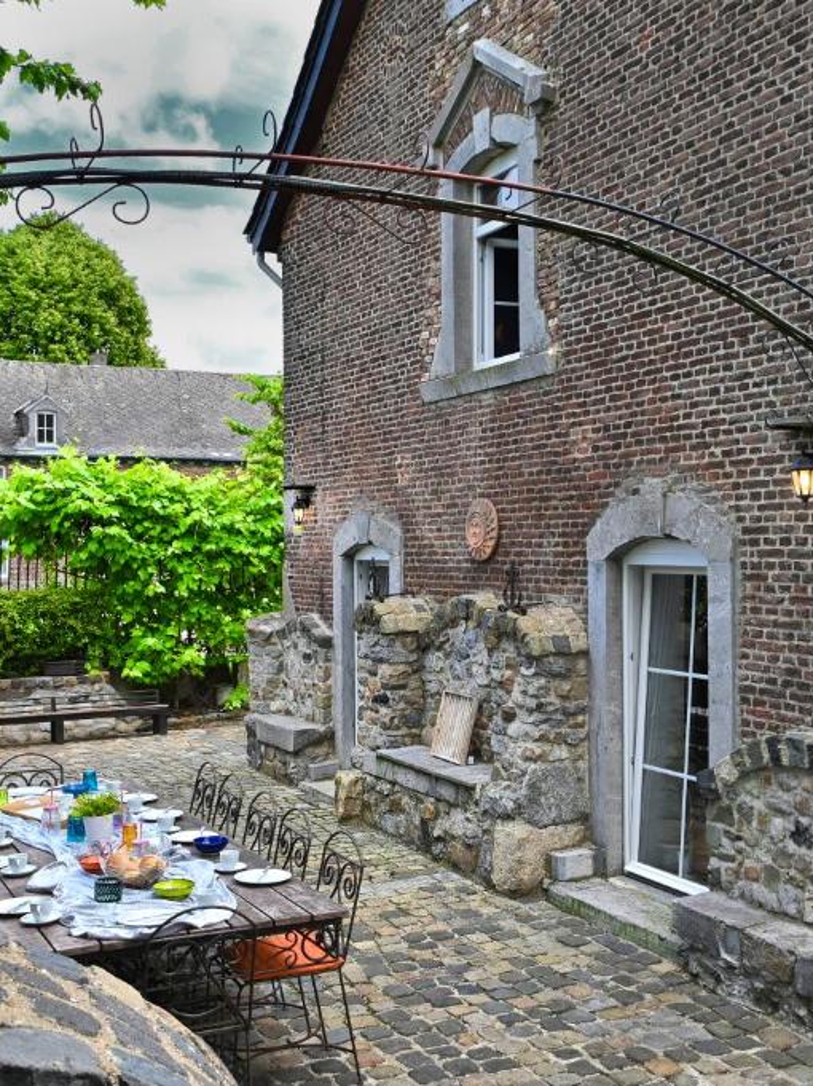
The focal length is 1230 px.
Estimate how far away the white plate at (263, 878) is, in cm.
621.9
